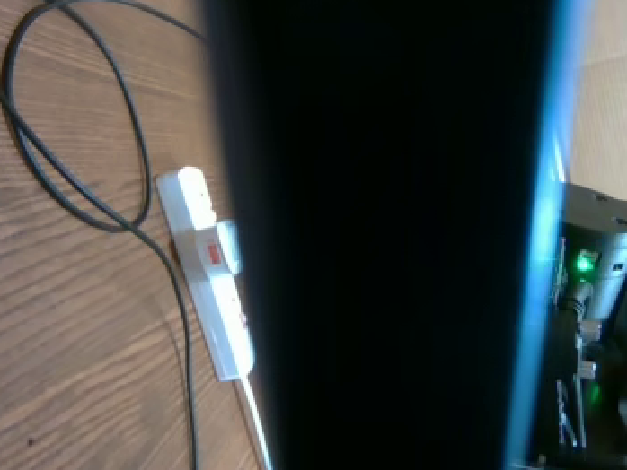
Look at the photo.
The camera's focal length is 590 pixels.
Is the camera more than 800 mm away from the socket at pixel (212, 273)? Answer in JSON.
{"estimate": false}

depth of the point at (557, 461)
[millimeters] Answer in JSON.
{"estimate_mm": 183}

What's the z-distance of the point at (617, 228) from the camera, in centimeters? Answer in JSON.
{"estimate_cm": 21.7}

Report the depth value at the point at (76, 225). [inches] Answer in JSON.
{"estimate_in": 16.8}

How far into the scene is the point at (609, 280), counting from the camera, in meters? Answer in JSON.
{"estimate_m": 0.222}

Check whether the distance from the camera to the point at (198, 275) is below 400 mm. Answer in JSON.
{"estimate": false}

